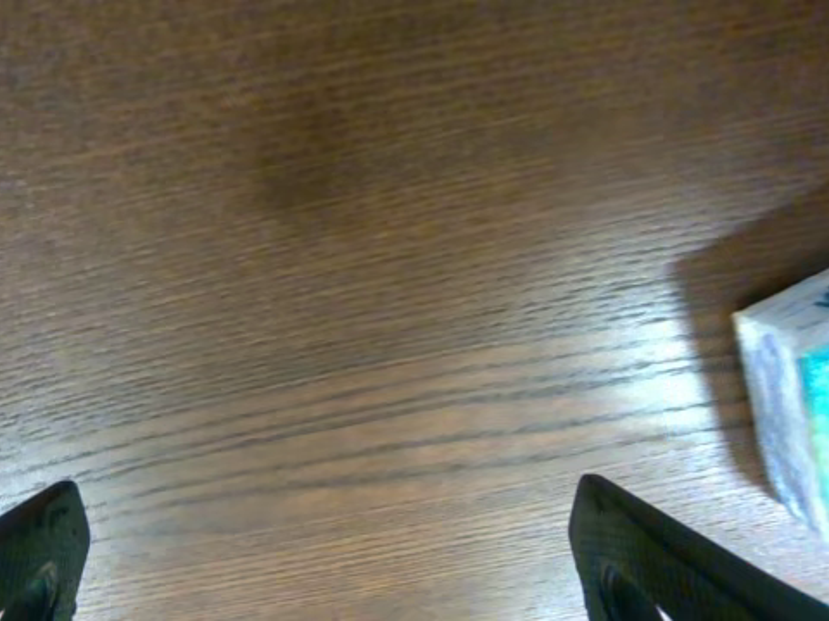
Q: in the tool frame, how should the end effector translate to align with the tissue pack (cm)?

Lining up the fingers on the tissue pack means moving them 11.0 cm right and 1.3 cm up.

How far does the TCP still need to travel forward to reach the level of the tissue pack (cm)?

Ignoring sideways offset, the tissue pack is ahead of the fingertips along the tool axis by 4.1 cm.

